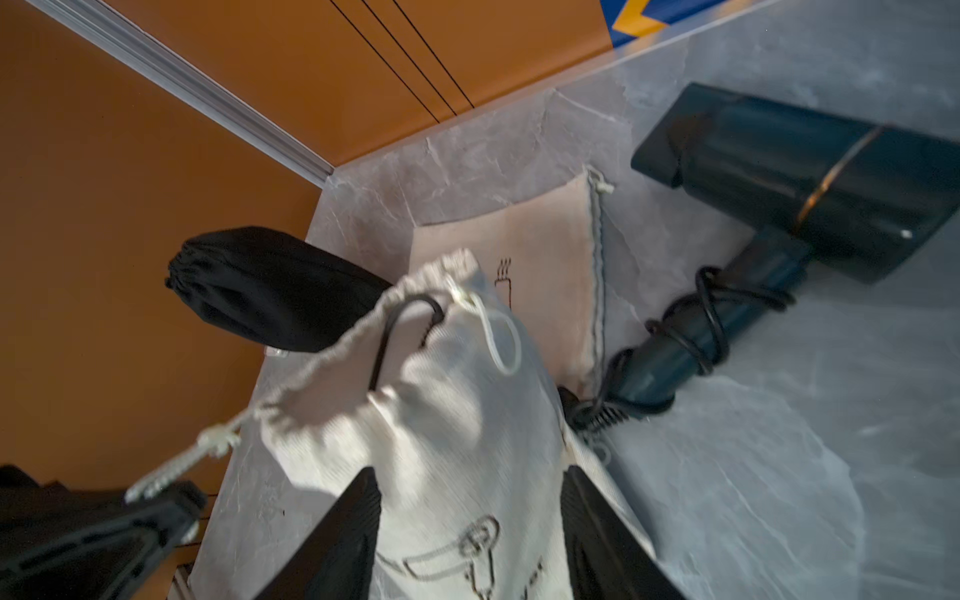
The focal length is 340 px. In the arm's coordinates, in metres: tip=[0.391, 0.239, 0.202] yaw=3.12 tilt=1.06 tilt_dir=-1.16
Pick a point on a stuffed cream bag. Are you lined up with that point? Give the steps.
Stuffed cream bag: at (461, 434)
Spot straight below the gripper: (632, 476)
Offset right in the image ≈ -0.036 m
Offset up in the image ≈ 0.016 m
Image right, in the arm's axes = (cos(yaw), sin(yaw)) = (cos(3.12), sin(3.12)) = (-1.000, 0.022)
Image up, in the arm's axes = (-sin(yaw), cos(yaw)) = (-0.022, -1.000)
Move = offset right × image right + offset up × image up = -0.036 × (-1.000, 0.022) + 0.016 × (-0.022, -1.000) = (0.036, -0.017) m
New position = tip + move = (0.391, 0.239) + (0.036, -0.017) = (0.427, 0.222) m
Distance to move = √(0.036² + (-0.017)²) = 0.040 m
Lined up (within 0.02 m)? 0.040 ≥ 0.02, so no
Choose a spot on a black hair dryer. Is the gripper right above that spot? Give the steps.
Black hair dryer: at (845, 190)
Spot straight below the gripper: (632, 476)
Offset right in the image ≈ 0.135 m
Offset up in the image ≈ 0.119 m
Image right, in the arm's axes = (cos(yaw), sin(yaw)) = (cos(3.12), sin(3.12)) = (-1.000, 0.022)
Image up, in the arm's axes = (-sin(yaw), cos(yaw)) = (-0.022, -1.000)
Move = offset right × image right + offset up × image up = 0.135 × (-1.000, 0.022) + 0.119 × (-0.022, -1.000) = (-0.138, -0.116) m
New position = tip + move = (0.391, 0.239) + (-0.138, -0.116) = (0.253, 0.123) m
Distance to move = √((-0.138)² + (-0.116)²) = 0.180 m
Lined up (within 0.02 m)? 0.180 ≥ 0.02, so no
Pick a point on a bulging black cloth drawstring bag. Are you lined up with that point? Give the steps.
Bulging black cloth drawstring bag: at (261, 284)
Spot straight below the gripper: (632, 476)
Offset right in the image ≈ -0.288 m
Offset up in the image ≈ 0.157 m
Image right, in the arm's axes = (cos(yaw), sin(yaw)) = (cos(3.12), sin(3.12)) = (-1.000, 0.022)
Image up, in the arm's axes = (-sin(yaw), cos(yaw)) = (-0.022, -1.000)
Move = offset right × image right + offset up × image up = -0.288 × (-1.000, 0.022) + 0.157 × (-0.022, -1.000) = (0.285, -0.163) m
New position = tip + move = (0.391, 0.239) + (0.285, -0.163) = (0.676, 0.076) m
Distance to move = √(0.285² + (-0.163)²) = 0.328 m
Lined up (within 0.02 m)? 0.328 ≥ 0.02, so no
